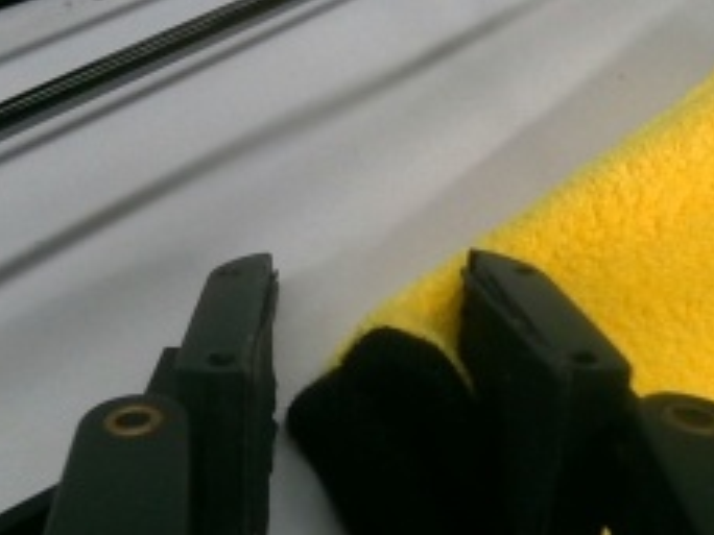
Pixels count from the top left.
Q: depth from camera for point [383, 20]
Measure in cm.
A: I'd estimate 14.8 cm.
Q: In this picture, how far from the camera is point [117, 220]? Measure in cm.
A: Depth: 11.5 cm.
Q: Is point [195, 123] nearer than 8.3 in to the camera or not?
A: yes
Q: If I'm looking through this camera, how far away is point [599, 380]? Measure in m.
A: It's roughly 0.068 m from the lens.
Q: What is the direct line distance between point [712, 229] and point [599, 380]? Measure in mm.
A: Just about 52 mm.
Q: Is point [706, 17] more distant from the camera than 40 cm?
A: no
